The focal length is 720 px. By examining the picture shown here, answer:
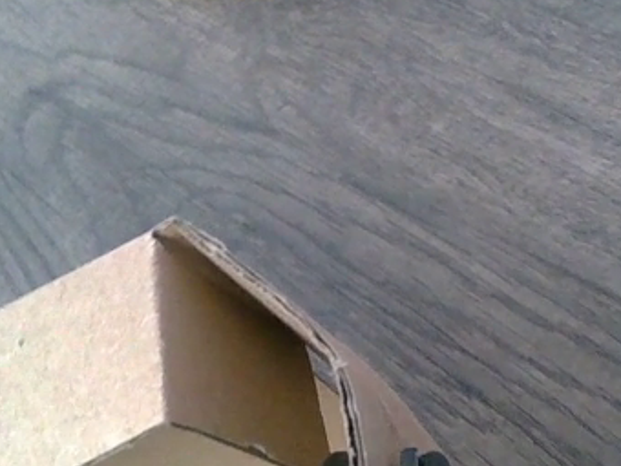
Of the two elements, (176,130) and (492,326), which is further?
(176,130)

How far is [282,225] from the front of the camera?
11.27 inches

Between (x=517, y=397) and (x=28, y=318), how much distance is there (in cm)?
14.9

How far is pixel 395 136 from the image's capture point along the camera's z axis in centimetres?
28.5

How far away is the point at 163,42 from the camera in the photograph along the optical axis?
1.304ft

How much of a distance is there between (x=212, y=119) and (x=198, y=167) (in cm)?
2.8

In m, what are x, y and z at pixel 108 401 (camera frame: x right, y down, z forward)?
(-0.025, 0.021, 0.092)

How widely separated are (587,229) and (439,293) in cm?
5.3

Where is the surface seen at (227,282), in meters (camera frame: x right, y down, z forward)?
(-0.012, 0.007, 0.109)

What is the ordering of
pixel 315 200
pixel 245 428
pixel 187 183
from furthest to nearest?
1. pixel 187 183
2. pixel 315 200
3. pixel 245 428

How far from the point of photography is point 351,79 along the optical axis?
12.38 inches

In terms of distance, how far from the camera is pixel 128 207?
1.098 ft

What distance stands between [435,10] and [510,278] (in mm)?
143

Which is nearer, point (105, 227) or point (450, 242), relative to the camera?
point (450, 242)

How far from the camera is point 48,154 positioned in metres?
0.39

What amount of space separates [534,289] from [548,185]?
0.04 m

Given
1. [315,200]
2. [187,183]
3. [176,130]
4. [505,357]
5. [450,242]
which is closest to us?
[505,357]

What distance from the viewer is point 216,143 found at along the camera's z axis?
0.33 m

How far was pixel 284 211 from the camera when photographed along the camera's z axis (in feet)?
0.95

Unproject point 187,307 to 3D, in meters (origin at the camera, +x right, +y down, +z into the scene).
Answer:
(-0.017, 0.010, 0.100)

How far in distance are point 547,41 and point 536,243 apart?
9.3 centimetres

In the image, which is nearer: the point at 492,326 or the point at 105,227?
the point at 492,326

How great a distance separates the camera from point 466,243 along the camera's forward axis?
0.24 metres
